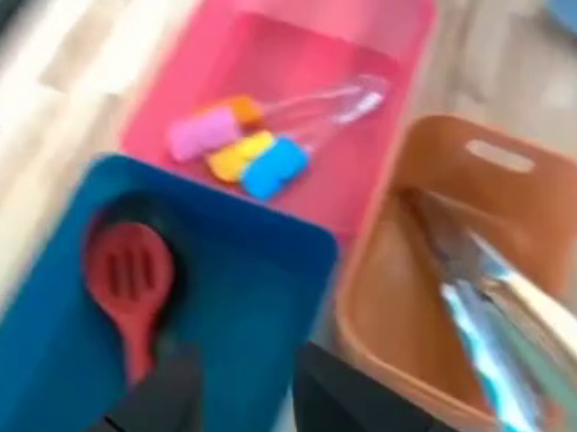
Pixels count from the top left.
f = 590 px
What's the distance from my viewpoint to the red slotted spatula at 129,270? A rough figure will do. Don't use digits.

forty-one centimetres

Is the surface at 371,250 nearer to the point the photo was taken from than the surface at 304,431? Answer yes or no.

no

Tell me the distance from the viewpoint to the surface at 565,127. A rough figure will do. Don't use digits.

fifty-seven centimetres

